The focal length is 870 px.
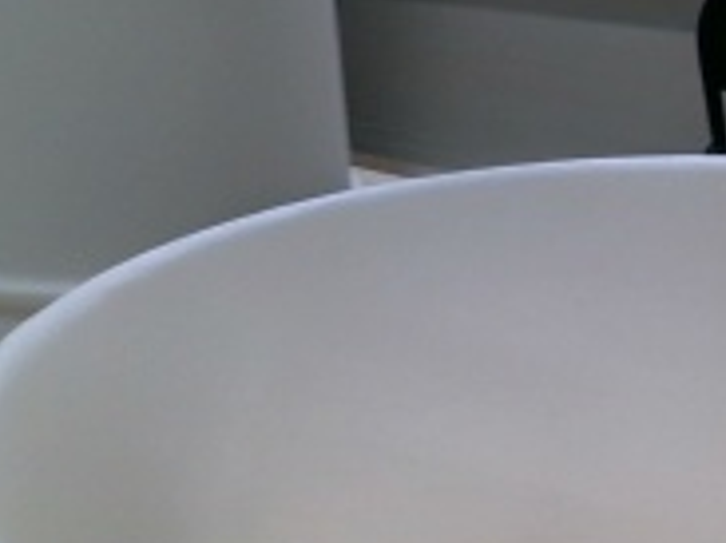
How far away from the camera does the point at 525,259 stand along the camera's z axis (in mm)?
123

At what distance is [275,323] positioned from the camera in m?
0.10

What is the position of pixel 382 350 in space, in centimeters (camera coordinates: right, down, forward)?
(0.3, 1.0, 11.1)

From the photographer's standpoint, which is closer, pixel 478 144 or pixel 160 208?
pixel 160 208

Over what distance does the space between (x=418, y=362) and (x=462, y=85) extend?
1621 mm

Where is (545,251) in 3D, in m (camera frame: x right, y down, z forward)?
(0.027, -0.003, 0.123)

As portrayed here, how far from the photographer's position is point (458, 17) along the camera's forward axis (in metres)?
1.64

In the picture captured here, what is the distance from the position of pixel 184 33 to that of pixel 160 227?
2.8cm

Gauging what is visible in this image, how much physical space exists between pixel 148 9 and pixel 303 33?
1.05 inches

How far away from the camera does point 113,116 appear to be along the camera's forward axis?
0.419 ft

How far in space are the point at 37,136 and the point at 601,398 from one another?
0.09 metres

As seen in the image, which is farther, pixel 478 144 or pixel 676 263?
pixel 478 144

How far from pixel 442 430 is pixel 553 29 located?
1.53 metres

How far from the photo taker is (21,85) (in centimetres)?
12.5

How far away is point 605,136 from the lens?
154.3 cm

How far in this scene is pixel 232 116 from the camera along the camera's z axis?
0.442 ft

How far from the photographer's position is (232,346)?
0.10m

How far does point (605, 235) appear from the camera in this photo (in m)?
0.12

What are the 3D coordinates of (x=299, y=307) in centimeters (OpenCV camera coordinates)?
(-0.7, 0.4, 10.6)
